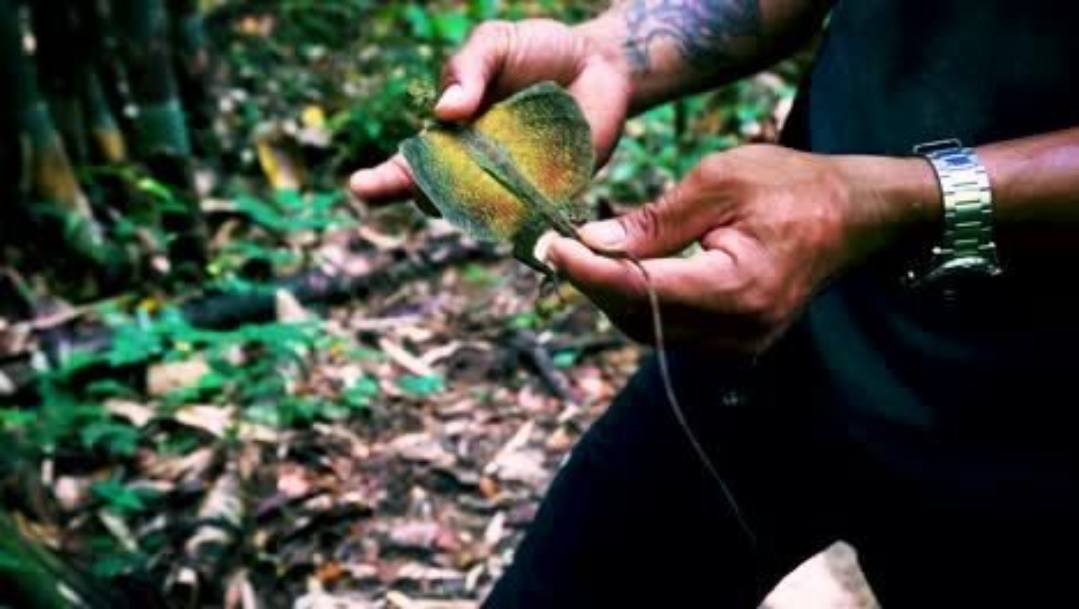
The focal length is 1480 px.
Give the depth of the wristwatch at column 960, row 224 relative to the camera.
(A) 1817 mm (B) 609 mm (C) 877 mm (D) 1262 mm

B

Determine the length of the wristwatch at column 960, row 224.
(A) 65 mm (B) 15 mm (C) 7 mm (D) 32 mm

A

